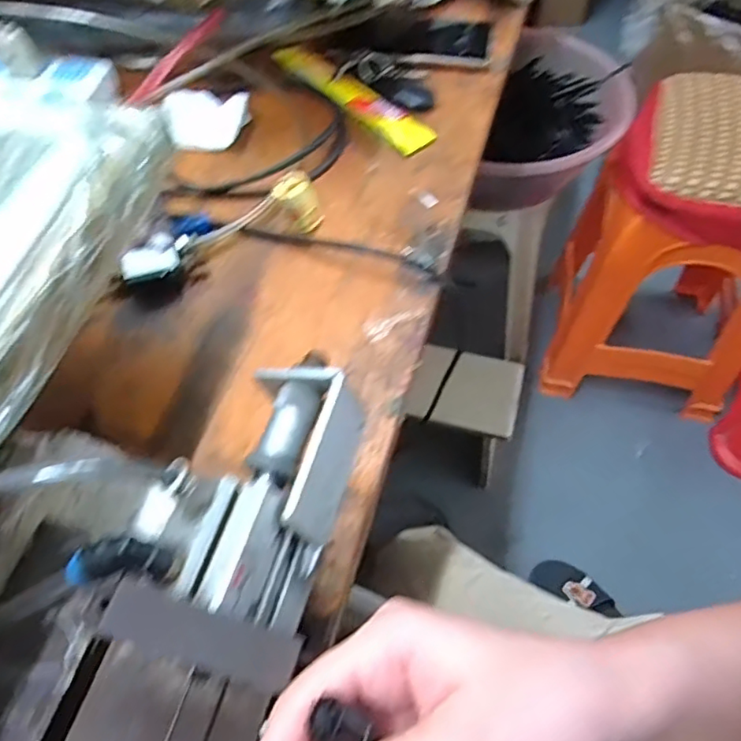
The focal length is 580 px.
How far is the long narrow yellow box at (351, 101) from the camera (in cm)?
54.2
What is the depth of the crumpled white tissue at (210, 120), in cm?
51.4
